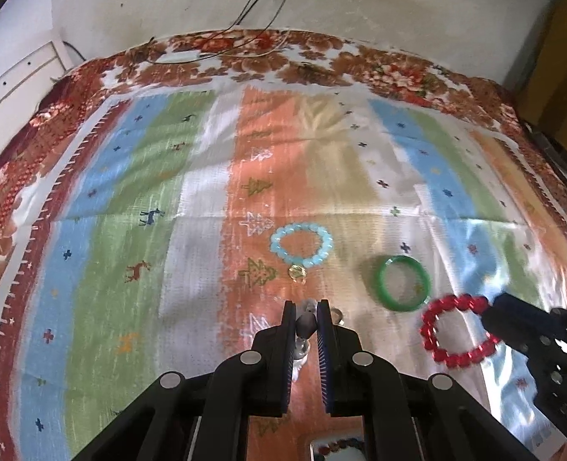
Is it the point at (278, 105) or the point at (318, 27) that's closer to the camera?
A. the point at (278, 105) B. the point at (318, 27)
A
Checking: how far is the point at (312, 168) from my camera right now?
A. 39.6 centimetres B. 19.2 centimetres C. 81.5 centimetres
A
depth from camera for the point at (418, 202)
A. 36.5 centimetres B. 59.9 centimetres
A
